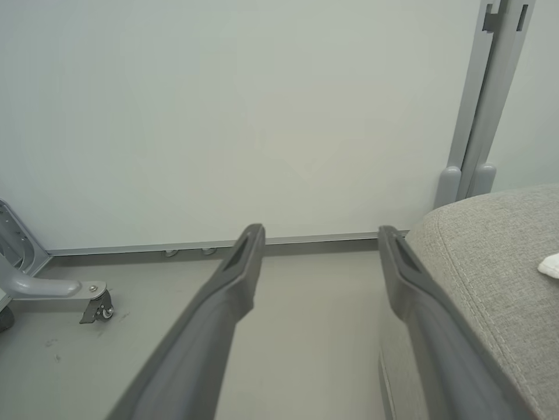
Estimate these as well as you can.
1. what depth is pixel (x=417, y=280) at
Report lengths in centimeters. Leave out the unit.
7.7
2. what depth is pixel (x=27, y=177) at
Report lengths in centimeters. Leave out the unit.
62.6
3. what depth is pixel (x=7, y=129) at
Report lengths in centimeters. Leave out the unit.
56.4
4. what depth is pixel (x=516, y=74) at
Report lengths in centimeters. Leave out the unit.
41.8
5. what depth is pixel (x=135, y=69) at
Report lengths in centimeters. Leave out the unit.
47.7
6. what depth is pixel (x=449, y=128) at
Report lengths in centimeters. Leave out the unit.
48.1
